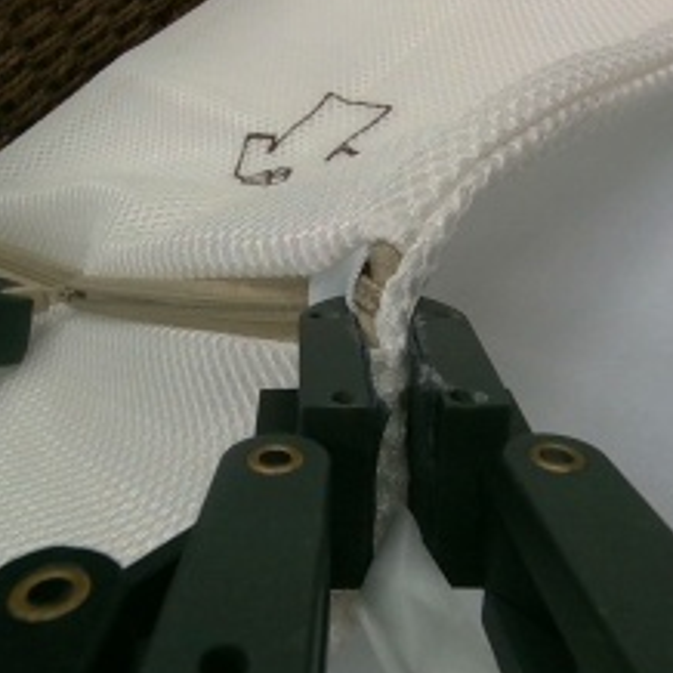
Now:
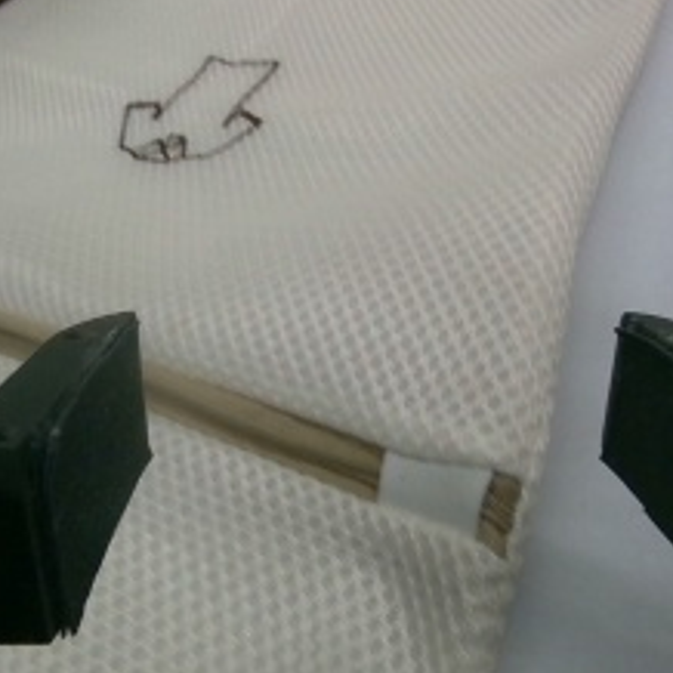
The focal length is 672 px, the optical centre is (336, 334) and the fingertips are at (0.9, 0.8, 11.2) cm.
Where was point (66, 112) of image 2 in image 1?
[194, 137]
